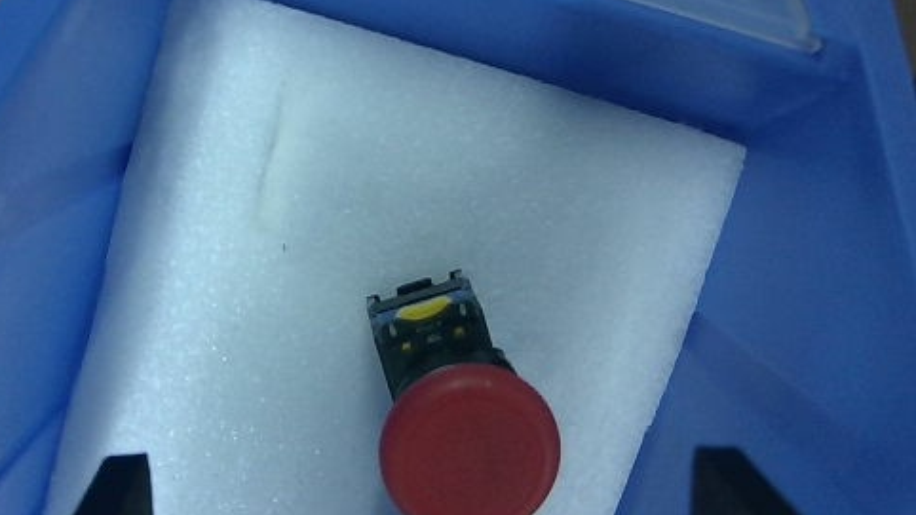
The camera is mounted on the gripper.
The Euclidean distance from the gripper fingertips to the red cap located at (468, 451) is 2.6 cm.
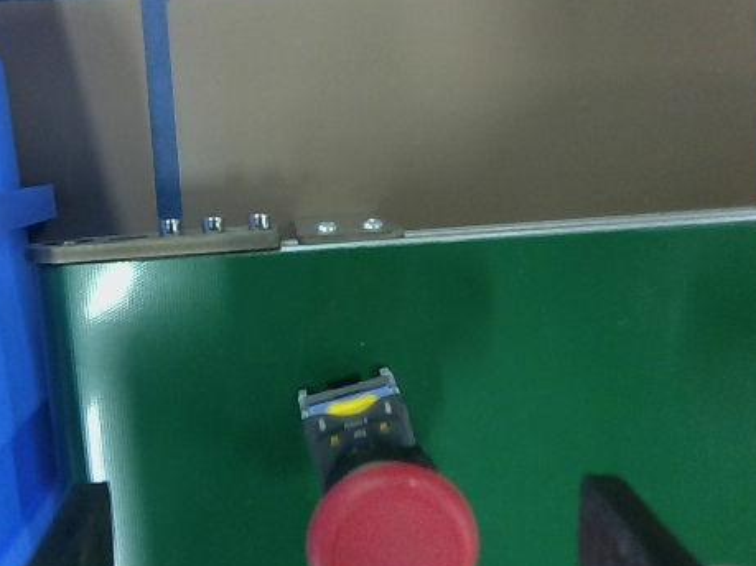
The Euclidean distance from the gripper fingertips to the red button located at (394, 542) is 4.1 cm.
